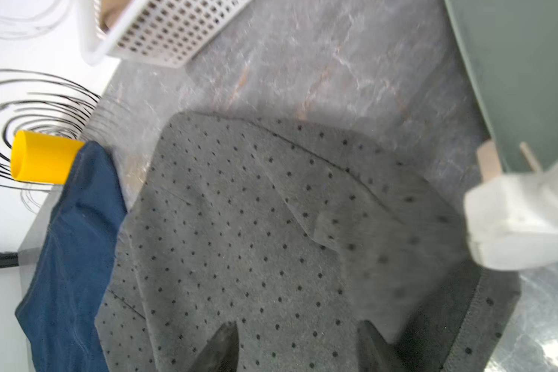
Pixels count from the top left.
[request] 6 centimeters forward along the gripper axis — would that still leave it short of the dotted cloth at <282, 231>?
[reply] yes
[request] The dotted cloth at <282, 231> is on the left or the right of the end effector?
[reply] left
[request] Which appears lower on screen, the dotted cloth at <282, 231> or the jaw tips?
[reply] the jaw tips
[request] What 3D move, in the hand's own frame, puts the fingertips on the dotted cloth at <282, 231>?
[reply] 1.6 centimeters left, then 5.1 centimeters down, then 13.6 centimeters forward
